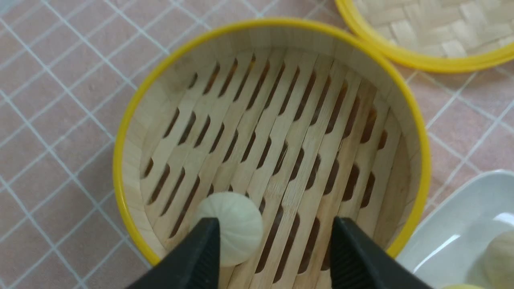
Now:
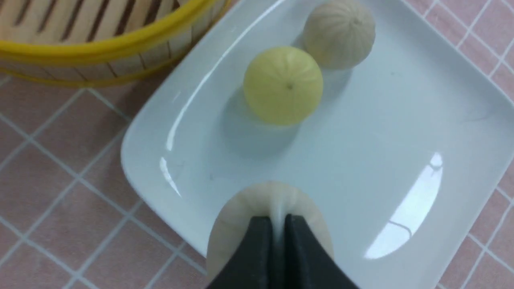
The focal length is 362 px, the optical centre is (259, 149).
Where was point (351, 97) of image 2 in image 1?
out of view
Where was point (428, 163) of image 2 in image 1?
out of view
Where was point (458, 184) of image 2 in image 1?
out of view
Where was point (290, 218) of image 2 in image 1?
on the gripper
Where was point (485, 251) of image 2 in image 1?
out of view
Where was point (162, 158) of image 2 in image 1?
out of view
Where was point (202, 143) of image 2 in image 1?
out of view
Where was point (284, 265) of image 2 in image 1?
on the gripper
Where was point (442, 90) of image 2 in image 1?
out of view
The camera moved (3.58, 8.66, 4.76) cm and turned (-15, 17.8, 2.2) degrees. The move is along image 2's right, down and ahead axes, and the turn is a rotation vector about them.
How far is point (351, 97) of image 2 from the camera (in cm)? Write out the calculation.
Match in image 1: out of view, so can't triangulate
Estimated depth ≈ 28.6 cm
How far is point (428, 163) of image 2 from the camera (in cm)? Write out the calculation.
Match in image 1: out of view, so can't triangulate
Estimated depth ≈ 29.4 cm
